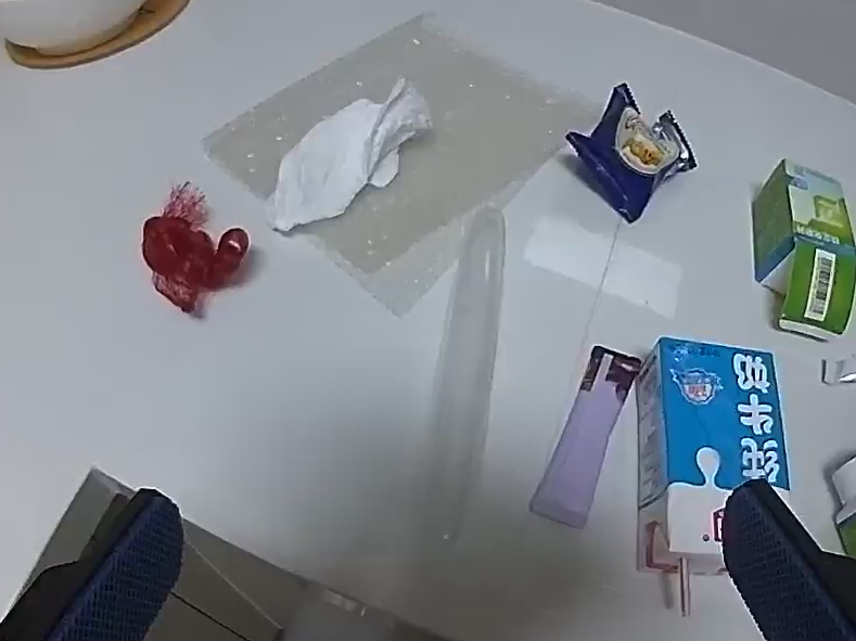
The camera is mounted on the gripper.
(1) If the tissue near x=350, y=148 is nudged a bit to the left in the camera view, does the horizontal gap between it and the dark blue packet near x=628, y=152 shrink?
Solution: No
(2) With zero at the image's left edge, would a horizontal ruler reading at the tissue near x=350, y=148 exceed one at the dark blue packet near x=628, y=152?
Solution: No
